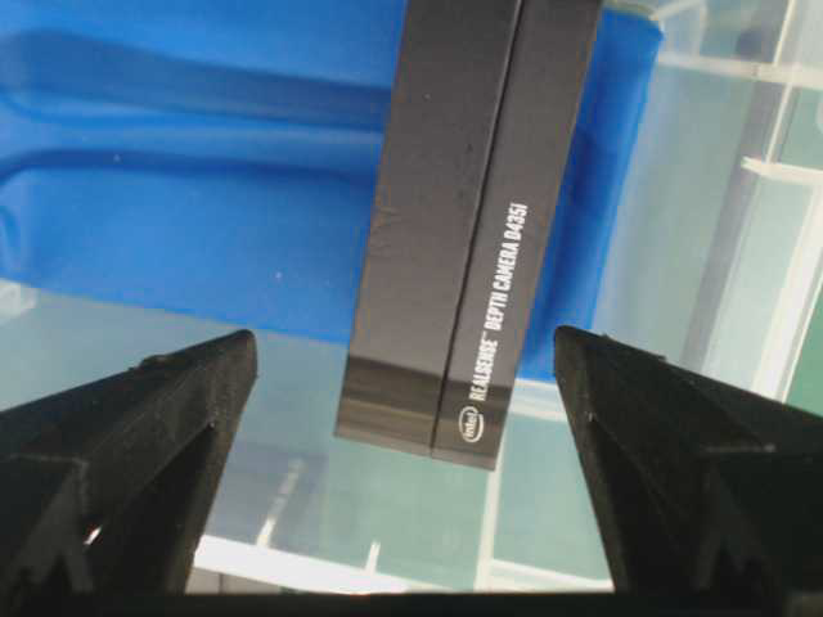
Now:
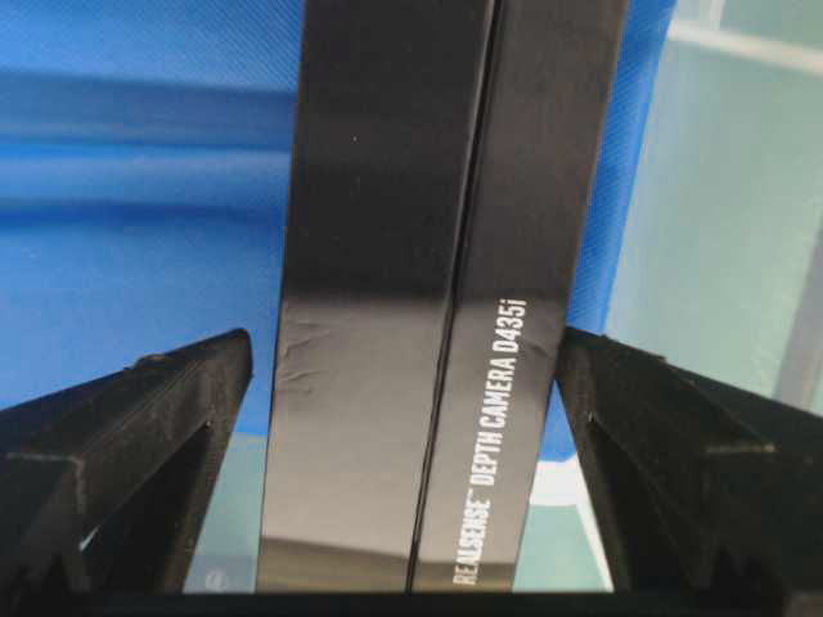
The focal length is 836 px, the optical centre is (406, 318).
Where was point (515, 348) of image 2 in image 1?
[518, 237]
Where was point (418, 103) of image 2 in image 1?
[468, 77]
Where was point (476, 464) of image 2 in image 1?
[489, 314]
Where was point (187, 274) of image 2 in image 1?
[300, 216]
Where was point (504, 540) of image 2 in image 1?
[505, 370]
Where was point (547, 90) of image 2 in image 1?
[546, 73]
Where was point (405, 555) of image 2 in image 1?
[439, 376]
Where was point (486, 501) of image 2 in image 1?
[495, 341]
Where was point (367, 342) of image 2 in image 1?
[425, 226]
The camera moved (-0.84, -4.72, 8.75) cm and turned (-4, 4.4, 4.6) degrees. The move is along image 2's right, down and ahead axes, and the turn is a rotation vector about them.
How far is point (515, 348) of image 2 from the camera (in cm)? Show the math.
In image 1: (518, 237)
Lens distortion: small
With the camera's turn undone = (518, 237) rotated by (4, -4.4, -4.6) degrees = (445, 172)
Parallax in y = 172 - 348 = -176 px
Pixels from centre = 172 - 318 = -146 px
Depth = (focal length * move down - pixels from centre * move ahead) / parallax = (836 * (-4.72) - (-146) * 8.75) / (-176) = (-3945.92 - (-1277.5)) / (-176) = -2668.42 / (-176) = 15.2 cm
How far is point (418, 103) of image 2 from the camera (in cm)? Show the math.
In image 1: (468, 77)
Lens distortion: small
With the camera's turn undone = (468, 77) rotated by (4, -4.4, -4.6) degrees = (382, 11)
Parallax in y = 11 - 103 = -92 px
Pixels from centre = 11 - 318 = -307 px
Depth = (focal length * move down - pixels from centre * move ahead) / parallax = (836 * (-4.72) - (-307) * 8.75) / (-92) = (-3945.92 - (-2686.25)) / (-92) = -1259.67 / (-92) = 13.7 cm
